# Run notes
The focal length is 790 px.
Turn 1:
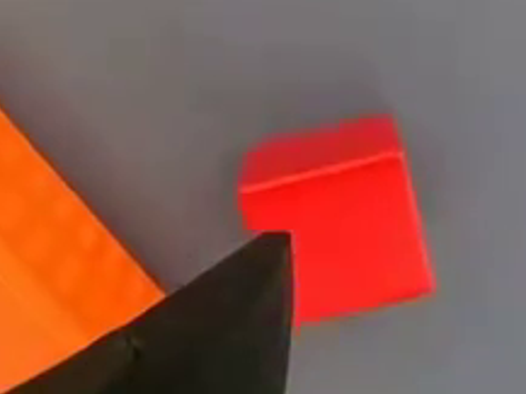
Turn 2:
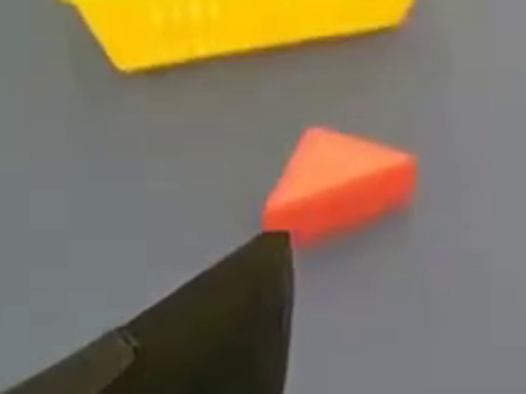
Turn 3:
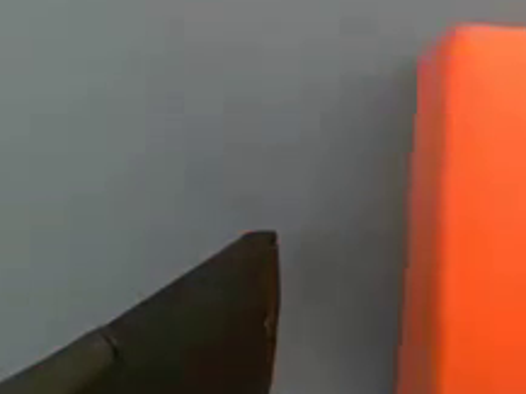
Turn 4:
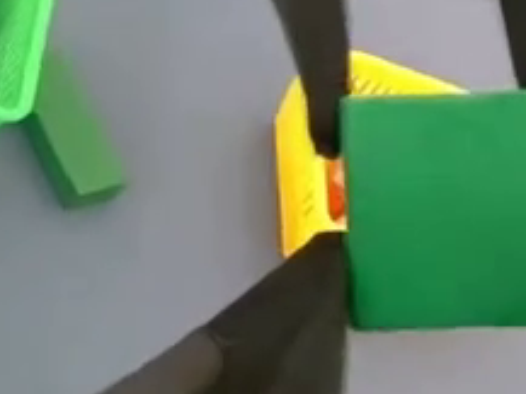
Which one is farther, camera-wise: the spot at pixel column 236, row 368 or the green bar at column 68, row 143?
The green bar at column 68, row 143

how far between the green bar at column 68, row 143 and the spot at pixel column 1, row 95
0.040 metres

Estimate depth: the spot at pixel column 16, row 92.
0.294 metres

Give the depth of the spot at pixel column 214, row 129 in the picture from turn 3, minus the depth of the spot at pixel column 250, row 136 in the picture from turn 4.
-0.291 metres

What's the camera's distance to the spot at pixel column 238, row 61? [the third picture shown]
0.117 metres

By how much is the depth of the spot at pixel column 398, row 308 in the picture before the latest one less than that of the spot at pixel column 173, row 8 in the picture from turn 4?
0.310 metres

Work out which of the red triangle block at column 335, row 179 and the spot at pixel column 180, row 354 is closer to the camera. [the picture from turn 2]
The spot at pixel column 180, row 354

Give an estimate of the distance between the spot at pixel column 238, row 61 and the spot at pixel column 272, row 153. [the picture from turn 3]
0.015 metres

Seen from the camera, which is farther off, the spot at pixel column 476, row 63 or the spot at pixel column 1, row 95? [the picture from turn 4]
The spot at pixel column 476, row 63

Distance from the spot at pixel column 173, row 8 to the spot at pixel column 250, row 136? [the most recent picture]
0.084 metres

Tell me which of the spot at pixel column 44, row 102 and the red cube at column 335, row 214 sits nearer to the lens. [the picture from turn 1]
The red cube at column 335, row 214

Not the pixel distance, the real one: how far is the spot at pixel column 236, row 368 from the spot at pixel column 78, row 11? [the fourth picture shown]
0.355 metres

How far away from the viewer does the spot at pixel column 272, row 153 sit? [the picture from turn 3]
0.118 metres

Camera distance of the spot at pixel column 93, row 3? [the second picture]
0.284 metres

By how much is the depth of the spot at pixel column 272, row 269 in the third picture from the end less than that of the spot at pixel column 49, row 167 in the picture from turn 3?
0.026 metres

